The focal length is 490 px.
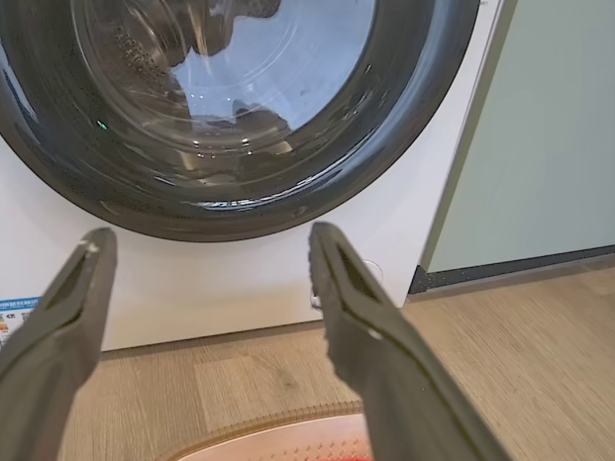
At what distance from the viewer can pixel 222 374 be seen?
2.284 ft

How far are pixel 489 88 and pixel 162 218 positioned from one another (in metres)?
0.44

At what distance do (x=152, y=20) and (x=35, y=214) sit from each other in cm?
24.4

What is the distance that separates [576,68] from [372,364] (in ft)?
2.38

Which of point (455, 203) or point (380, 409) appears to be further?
point (455, 203)

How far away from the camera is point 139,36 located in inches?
17.35

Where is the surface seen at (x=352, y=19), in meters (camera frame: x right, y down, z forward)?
(0.047, -0.219, 0.497)

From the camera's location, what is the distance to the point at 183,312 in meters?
0.66

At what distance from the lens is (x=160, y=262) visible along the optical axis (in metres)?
0.59

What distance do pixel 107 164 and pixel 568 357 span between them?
0.75 m

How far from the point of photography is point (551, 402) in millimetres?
759

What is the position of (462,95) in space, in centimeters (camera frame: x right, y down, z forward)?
(18.7, -16.5, 61.1)

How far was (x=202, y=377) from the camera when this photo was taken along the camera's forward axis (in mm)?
685

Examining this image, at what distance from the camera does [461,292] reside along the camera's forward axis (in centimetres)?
92.7

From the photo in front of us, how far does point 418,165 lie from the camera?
0.65 m

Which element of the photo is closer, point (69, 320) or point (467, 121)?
point (69, 320)

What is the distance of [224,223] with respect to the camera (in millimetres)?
547

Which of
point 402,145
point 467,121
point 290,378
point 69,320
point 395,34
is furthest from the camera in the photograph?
point 290,378

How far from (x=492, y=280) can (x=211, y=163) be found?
0.64 m

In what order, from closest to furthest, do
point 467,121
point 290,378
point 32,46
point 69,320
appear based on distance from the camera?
point 69,320 < point 32,46 < point 467,121 < point 290,378

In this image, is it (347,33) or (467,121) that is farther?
(467,121)

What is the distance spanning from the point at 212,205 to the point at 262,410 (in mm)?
298

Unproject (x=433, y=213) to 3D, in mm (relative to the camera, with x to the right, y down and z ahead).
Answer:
(172, -26, 715)
